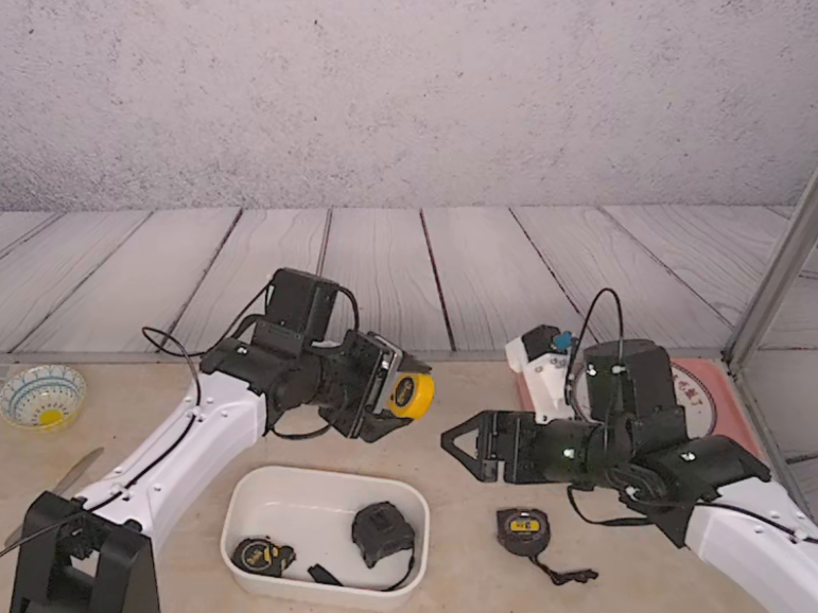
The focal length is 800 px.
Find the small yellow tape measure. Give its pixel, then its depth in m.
(412, 396), 0.863 m
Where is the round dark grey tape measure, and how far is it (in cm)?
(524, 532), 99.3 cm
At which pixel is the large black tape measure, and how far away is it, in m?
(378, 531), 0.994 m
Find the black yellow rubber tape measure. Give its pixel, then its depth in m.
(261, 555), 0.976 m
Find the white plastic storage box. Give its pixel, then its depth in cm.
(312, 511), 105.5 cm
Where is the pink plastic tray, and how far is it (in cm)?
(728, 422), 114.2 cm
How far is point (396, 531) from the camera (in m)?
0.995
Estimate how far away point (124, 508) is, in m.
0.565
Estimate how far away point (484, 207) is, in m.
1.084
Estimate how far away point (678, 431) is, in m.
0.640
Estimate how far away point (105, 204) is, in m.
1.081
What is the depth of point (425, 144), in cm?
101.8
